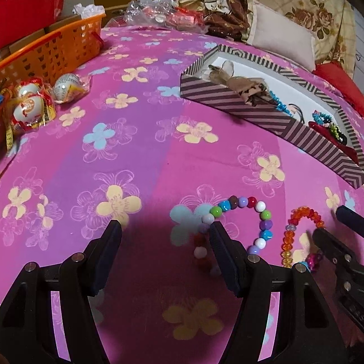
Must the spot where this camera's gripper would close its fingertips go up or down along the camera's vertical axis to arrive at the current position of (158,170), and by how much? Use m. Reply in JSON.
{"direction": "up", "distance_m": 0.046}

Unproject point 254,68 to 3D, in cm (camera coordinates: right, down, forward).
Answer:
(17.1, -25.5, 30.7)

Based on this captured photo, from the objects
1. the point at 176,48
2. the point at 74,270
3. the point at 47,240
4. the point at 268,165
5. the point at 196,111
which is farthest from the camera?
the point at 176,48

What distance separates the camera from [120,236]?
10.8 cm

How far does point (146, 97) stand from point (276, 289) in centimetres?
24.7

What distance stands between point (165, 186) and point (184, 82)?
13.9 centimetres

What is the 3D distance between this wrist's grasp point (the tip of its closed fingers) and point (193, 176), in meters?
0.054

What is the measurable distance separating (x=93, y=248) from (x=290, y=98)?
0.381 metres

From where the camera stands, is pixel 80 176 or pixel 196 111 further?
pixel 196 111

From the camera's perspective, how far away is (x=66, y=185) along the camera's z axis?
140mm

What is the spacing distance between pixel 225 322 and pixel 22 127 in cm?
32.6

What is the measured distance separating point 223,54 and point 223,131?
26.6 centimetres

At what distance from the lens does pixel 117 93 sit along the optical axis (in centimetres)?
21.8

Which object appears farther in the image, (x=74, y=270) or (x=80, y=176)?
(x=80, y=176)

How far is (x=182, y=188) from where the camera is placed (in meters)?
0.149

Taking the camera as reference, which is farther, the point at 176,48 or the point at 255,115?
the point at 176,48

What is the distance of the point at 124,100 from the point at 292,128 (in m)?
0.224

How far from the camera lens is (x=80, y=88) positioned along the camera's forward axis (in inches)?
7.76

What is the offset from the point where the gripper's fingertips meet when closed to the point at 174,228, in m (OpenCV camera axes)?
(0.008, 0.000, 0.002)

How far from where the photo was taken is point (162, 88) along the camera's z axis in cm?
22.8

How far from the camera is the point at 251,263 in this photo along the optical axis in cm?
7.3

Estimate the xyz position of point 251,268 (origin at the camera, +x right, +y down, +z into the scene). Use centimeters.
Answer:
(3.4, 4.1, 7.0)

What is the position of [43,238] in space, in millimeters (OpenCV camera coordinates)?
(-122, 51, 111)

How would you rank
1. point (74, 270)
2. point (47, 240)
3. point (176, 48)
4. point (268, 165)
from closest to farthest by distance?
1. point (74, 270)
2. point (47, 240)
3. point (268, 165)
4. point (176, 48)

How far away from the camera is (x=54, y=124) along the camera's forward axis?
18.1 cm

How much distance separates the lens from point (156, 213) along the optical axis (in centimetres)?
13.6

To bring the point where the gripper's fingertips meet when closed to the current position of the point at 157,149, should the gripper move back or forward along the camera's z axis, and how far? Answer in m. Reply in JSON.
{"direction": "forward", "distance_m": 0.039}
